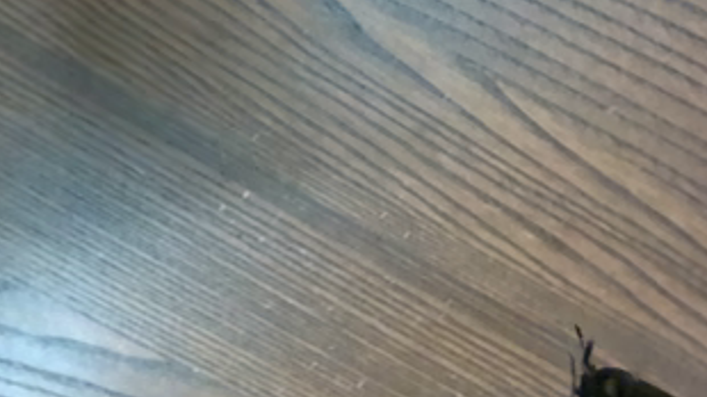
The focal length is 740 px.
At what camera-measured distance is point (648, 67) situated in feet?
0.954

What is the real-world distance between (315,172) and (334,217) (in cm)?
2.0

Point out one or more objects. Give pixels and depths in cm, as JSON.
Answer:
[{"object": "table", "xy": [220, 1], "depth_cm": 25.2}]

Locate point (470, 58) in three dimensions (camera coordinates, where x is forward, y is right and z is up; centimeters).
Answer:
(27.7, 4.1, 5.1)

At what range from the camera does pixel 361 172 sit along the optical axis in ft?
0.939

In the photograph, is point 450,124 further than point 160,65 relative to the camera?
Yes

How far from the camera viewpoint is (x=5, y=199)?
10.40 inches

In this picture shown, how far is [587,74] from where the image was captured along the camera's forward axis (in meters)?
0.288

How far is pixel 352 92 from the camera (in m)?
0.274

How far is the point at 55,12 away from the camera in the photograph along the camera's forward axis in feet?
0.797

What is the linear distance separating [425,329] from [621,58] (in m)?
0.129

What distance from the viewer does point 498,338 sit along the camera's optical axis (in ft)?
1.064

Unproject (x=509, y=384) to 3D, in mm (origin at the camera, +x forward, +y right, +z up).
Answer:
(334, 63, -77)

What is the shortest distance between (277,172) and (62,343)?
113 millimetres

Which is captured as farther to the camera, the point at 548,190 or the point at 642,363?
the point at 642,363

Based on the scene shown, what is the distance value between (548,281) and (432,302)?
4.7 centimetres

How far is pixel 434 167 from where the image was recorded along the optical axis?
291mm

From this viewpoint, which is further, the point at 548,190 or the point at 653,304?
the point at 653,304
